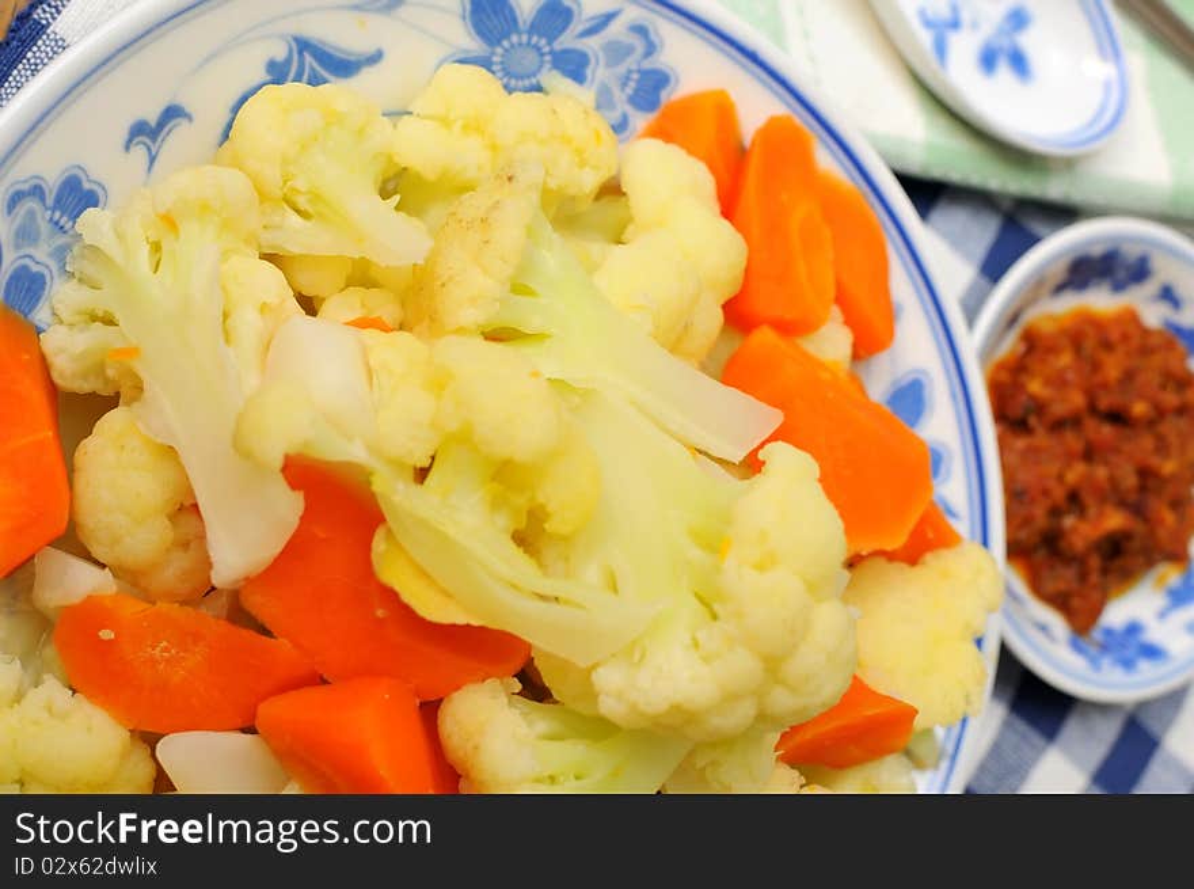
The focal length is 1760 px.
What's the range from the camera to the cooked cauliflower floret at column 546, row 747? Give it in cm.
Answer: Approx. 31.4 centimetres.
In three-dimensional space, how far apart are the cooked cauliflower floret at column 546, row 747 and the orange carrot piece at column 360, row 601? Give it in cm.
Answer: Approx. 4.2 centimetres.
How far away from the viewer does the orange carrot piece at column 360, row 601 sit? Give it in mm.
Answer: Approx. 307 millimetres.
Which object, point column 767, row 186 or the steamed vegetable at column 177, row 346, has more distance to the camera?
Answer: Point column 767, row 186.
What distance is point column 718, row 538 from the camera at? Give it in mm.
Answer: Approx. 314 millimetres.
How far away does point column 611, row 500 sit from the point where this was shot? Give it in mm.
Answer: Approx. 311 millimetres.
